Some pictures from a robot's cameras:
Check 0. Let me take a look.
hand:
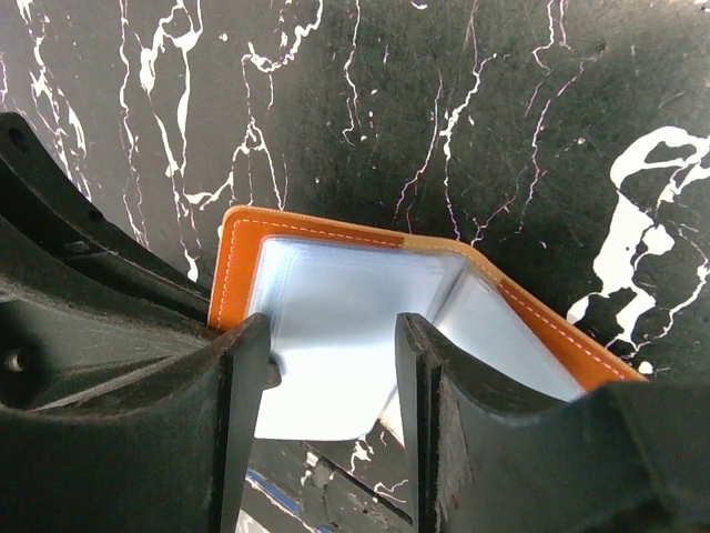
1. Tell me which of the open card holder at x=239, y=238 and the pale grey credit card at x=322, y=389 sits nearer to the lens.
The open card holder is nearer.
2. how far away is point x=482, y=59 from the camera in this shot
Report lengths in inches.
The camera is 5.1 inches from point x=482, y=59.
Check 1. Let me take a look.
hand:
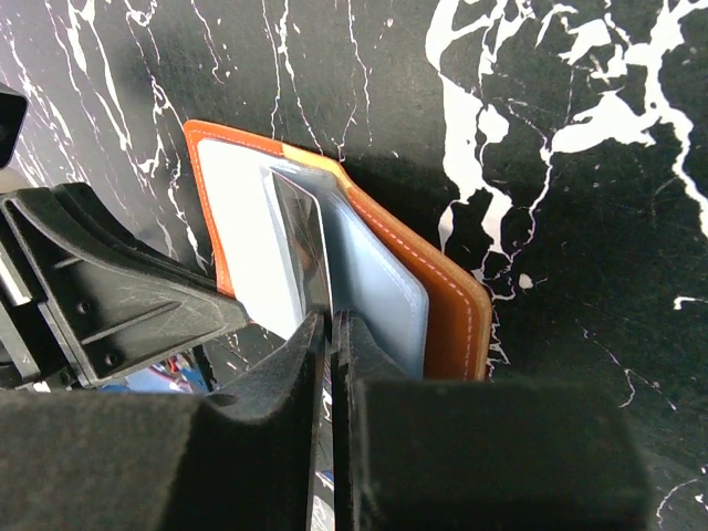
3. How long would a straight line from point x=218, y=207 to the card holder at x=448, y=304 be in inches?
Somewhere around 4.5 inches.
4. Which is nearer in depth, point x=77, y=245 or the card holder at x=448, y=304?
The card holder at x=448, y=304 is closer to the camera.
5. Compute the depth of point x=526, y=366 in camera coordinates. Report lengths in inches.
5.3 inches.
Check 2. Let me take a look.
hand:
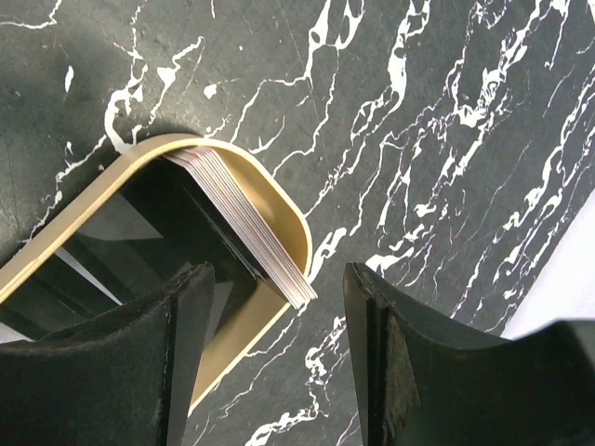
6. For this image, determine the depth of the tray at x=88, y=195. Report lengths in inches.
Roughly 5.6 inches.
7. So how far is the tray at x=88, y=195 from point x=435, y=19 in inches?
About 8.9 inches.
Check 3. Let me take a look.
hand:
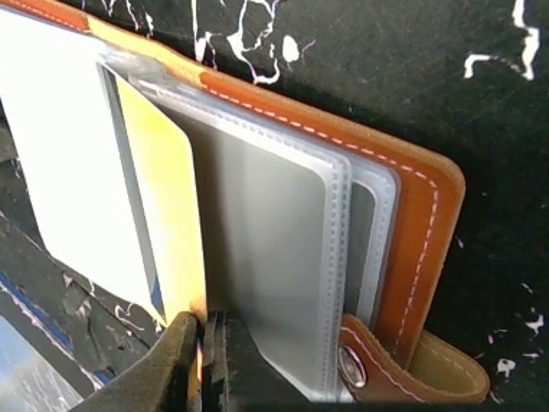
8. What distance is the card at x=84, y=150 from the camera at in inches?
It's roughly 6.4 inches from the lens.
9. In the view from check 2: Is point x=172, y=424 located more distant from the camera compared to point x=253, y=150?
No
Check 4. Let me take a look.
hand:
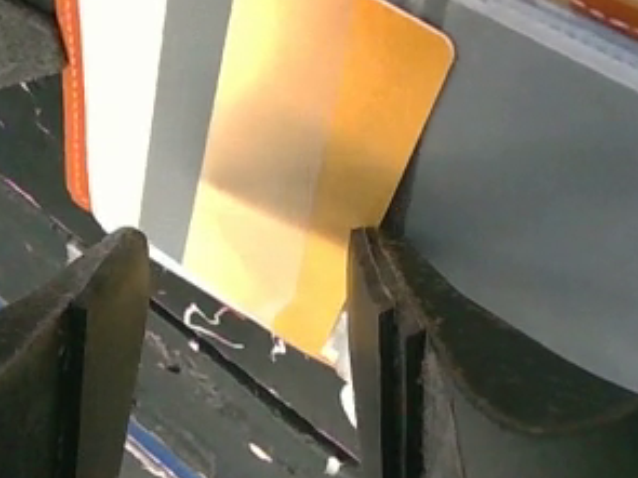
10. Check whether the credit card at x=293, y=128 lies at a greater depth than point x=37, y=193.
No
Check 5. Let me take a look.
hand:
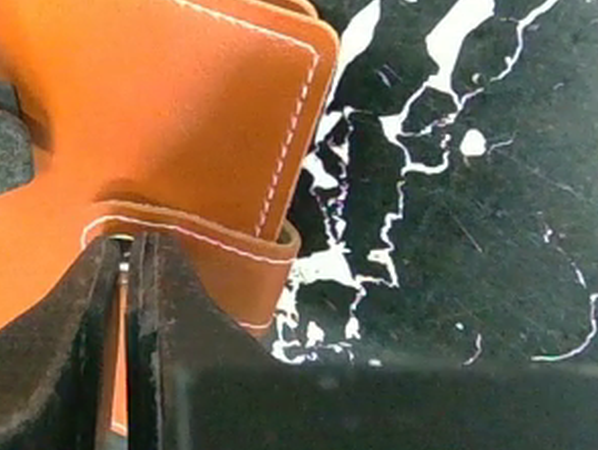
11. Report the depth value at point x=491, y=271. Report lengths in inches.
Depth: 6.0 inches.
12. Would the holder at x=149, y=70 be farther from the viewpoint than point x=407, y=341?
No
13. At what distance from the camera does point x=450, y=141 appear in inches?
The depth is 5.6 inches.
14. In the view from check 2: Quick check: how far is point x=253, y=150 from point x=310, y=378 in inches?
7.1 inches or so.
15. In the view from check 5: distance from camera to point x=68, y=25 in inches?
It's about 5.3 inches away.
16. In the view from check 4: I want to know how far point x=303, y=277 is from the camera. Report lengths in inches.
Maybe 6.5 inches.
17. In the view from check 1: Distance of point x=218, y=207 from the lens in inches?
Approximately 7.4 inches.
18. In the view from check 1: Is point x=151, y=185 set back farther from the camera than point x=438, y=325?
Yes
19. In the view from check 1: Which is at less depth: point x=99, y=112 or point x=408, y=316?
Point x=408, y=316.
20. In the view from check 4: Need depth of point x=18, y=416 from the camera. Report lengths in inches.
It's 3.1 inches away.
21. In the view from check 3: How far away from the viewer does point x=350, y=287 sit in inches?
4.5 inches, roughly.
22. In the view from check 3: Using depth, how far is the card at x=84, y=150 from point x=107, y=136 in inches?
Around 0.6 inches.
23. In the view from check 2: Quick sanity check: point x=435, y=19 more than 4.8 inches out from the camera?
Yes
